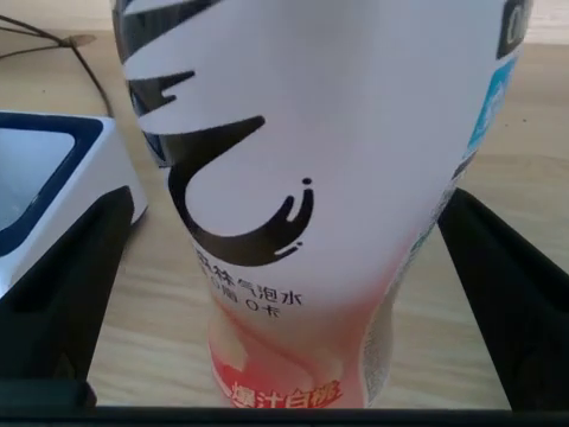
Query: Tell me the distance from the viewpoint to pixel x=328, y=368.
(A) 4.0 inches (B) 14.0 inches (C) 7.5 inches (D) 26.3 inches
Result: (A) 4.0 inches
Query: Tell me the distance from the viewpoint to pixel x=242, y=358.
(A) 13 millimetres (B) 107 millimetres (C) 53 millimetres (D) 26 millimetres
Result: (B) 107 millimetres
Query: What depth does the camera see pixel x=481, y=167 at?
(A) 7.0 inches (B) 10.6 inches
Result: (B) 10.6 inches
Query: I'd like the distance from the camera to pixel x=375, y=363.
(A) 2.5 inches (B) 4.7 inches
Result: (B) 4.7 inches
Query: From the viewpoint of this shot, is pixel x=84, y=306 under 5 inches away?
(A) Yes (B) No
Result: (A) Yes
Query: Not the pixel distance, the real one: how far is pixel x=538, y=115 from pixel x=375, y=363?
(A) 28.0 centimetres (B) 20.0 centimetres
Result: (A) 28.0 centimetres
